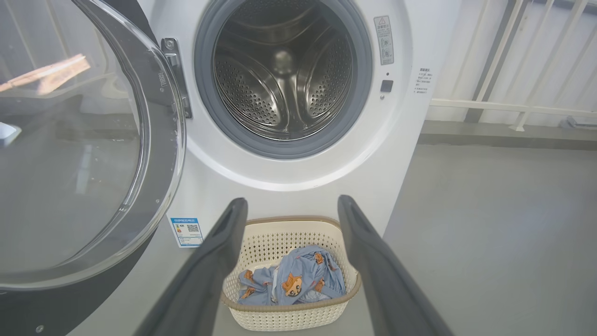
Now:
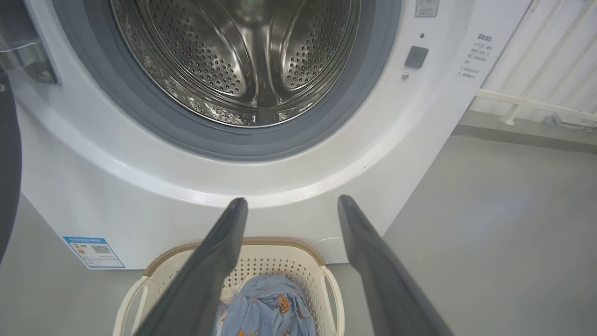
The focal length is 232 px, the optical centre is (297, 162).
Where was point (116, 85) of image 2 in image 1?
[220, 116]
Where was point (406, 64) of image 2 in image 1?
[381, 90]
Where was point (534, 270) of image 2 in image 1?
[539, 250]
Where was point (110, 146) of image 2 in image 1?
[211, 152]
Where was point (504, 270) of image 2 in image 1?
[510, 250]
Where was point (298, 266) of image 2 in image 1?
[327, 237]
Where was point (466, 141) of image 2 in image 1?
[478, 149]
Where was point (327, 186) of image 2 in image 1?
[343, 173]
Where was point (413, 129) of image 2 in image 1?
[393, 129]
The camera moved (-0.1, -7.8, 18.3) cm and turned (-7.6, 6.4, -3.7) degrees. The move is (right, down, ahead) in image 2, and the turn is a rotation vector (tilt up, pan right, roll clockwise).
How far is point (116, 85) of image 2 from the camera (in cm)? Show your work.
Same point in image 1: (220, 116)
Lens distortion: too large to triangulate
Estimated depth ≈ 23.9 cm
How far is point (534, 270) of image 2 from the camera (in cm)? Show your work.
Same point in image 1: (539, 250)
Lens distortion: too large to triangulate
Estimated depth ≈ 60.0 cm
